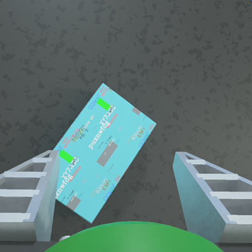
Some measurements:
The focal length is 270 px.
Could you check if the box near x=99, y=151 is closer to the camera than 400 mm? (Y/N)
Y
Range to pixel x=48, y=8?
Its depth is about 271 mm.
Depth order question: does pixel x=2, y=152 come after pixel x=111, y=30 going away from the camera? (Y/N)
N
